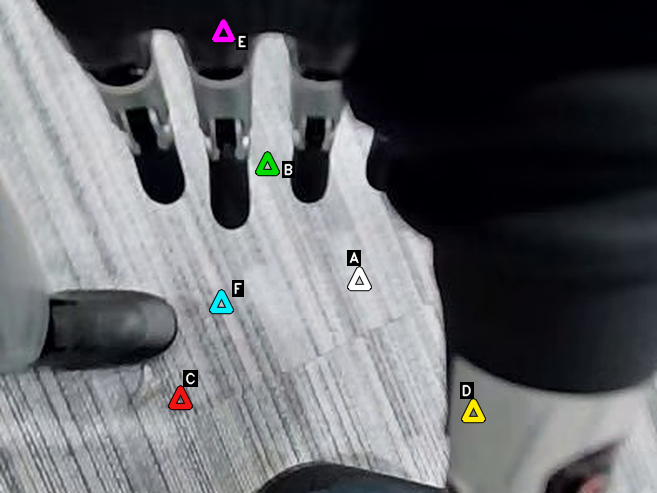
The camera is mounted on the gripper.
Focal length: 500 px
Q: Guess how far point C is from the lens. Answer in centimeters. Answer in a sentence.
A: From where the picture was taken, point C is about 45.5 cm away.
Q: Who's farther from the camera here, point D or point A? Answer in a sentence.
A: Out of point D and point A, the one further from the camera is point A.
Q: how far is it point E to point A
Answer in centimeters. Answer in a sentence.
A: The straight-line distance between point E and point A is 50.4 cm.
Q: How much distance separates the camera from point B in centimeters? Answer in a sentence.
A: Along the camera's viewing axis, point B is 54.9 cm out.
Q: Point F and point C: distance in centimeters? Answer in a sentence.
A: Taking depth into account, point F and point C are 10.3 cm apart.
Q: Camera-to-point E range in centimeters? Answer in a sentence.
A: From the look of it, point E is 7.5 cm from the camera.
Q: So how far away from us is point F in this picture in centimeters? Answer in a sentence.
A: The scene depth at point F is 49.4 cm.
